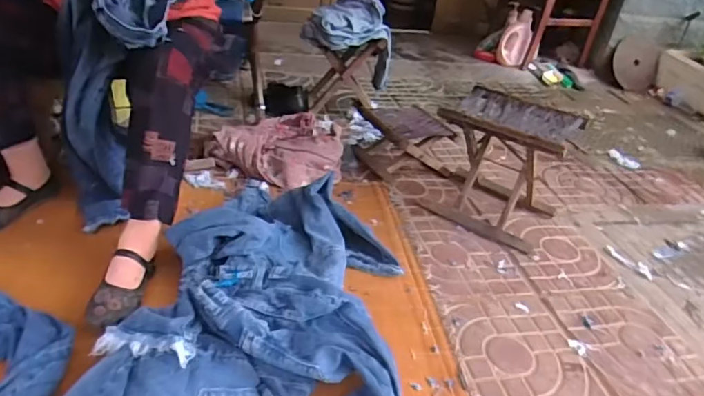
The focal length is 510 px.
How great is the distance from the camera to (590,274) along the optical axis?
1.330m

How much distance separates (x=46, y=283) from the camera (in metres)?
1.167

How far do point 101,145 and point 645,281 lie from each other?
4.642ft

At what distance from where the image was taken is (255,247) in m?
1.088

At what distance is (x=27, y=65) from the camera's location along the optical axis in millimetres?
1453

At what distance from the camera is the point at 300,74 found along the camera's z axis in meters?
2.698

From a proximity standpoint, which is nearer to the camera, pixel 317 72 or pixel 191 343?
pixel 191 343

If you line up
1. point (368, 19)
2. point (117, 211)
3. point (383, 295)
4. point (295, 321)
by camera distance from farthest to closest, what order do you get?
1. point (368, 19)
2. point (117, 211)
3. point (383, 295)
4. point (295, 321)

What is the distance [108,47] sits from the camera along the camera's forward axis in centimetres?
115.2

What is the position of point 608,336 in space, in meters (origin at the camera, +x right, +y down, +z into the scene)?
(0.564, 0.304, 1.123)

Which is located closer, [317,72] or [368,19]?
[368,19]

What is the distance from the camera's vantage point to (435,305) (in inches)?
45.19

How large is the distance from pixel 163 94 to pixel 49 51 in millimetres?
654

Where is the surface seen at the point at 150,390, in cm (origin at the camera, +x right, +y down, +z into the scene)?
(-30.4, 29.1, 77.0)

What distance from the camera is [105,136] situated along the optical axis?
1.294 metres

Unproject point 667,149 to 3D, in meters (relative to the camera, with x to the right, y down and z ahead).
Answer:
(1.357, -0.209, 2.193)

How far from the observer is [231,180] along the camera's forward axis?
160.7 centimetres

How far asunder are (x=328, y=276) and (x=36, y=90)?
1.101 m

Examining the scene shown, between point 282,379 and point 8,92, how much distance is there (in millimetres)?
956

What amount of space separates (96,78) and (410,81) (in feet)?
5.829

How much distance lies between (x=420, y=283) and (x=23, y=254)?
3.170ft

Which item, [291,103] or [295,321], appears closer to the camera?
[295,321]

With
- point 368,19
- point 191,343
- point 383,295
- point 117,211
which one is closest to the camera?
point 191,343
